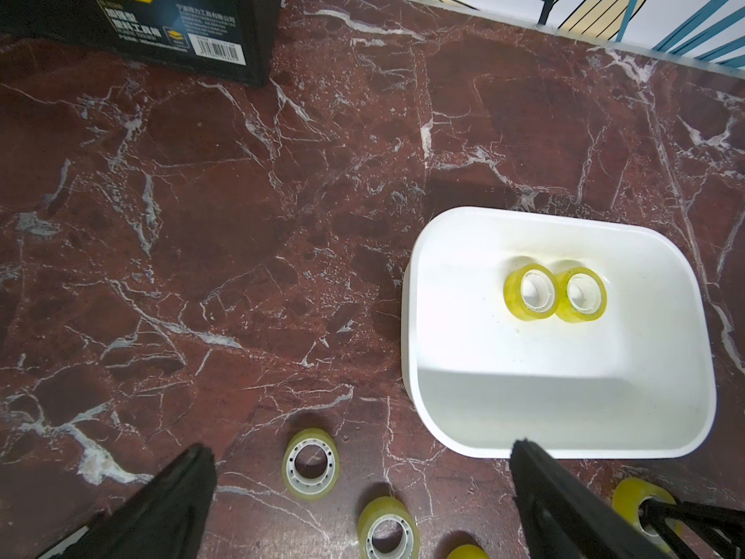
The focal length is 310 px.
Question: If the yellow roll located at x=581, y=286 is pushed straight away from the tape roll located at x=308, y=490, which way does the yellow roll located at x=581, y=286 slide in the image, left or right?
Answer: Right.

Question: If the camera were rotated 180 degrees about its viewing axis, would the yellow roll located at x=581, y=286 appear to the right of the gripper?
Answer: No.

